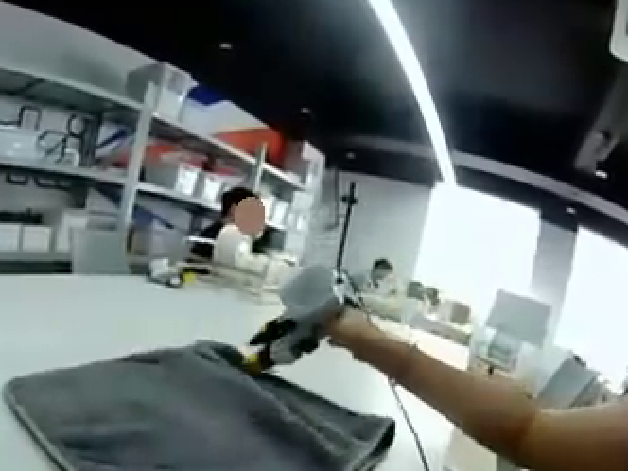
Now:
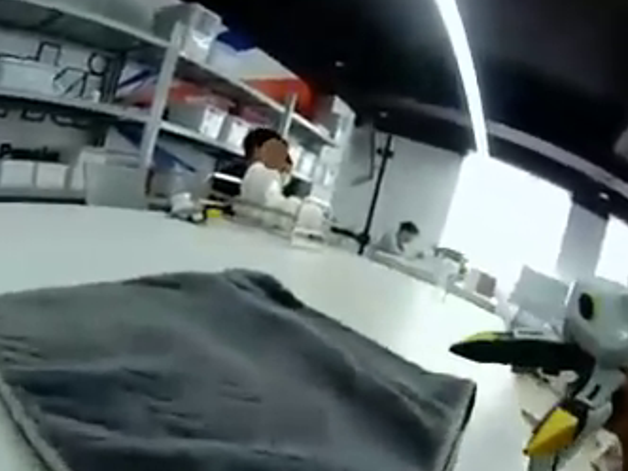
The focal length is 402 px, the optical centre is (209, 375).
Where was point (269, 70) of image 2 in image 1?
[239, 122]
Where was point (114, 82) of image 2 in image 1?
[92, 143]
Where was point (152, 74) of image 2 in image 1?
[128, 134]
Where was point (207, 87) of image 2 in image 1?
[180, 144]
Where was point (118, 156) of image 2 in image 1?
[99, 216]
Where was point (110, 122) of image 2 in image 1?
[90, 184]
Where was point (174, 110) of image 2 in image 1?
[150, 170]
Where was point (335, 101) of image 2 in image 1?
[305, 146]
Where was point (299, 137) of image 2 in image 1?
[271, 185]
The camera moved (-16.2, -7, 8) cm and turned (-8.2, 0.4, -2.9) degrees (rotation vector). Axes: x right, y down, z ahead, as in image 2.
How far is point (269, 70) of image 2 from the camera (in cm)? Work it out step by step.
Match in image 1: (239, 122)
Lens distortion: too large to triangulate
Depth ≈ 358.0 cm
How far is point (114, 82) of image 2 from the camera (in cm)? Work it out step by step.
Match in image 1: (92, 143)
Lens distortion: too large to triangulate
Depth ≈ 249.7 cm
